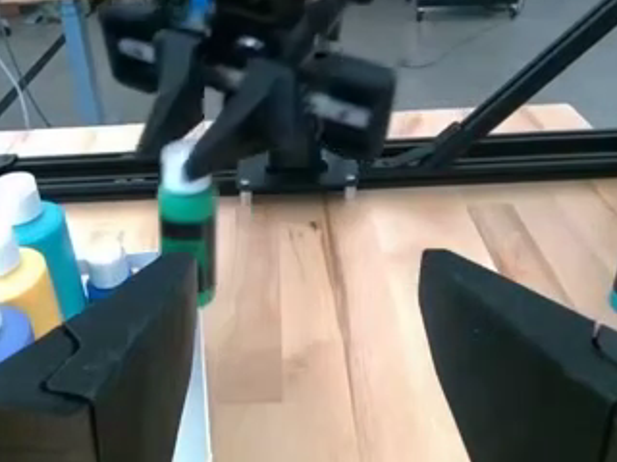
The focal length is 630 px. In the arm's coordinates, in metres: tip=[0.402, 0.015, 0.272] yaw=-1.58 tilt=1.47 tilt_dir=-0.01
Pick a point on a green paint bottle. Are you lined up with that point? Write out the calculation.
Green paint bottle: at (187, 222)
Where the gripper would land if it went straight down: below the image
Gap right in the image ≈ -0.053 m
Gap up in the image ≈ 0.204 m
Image right, in the arm's axes = (cos(yaw), sin(yaw)) = (cos(-1.58), sin(-1.58)) = (-0.009, -1.000)
Image up, in the arm's axes = (-sin(yaw), cos(yaw)) = (1.000, -0.009)
Move = gap right × image right + gap up × image up = -0.053 × (-0.009, -1.000) + 0.204 × (1.000, -0.009) = (0.204, 0.051) m
Target = tip + move = (0.402, 0.015) + (0.204, 0.051) = (0.606, 0.066) m
Length of the move = √(0.204² + 0.051²) = 0.210 m
Lined up (within 0.02 m)? 0.210 ≥ 0.02, so no
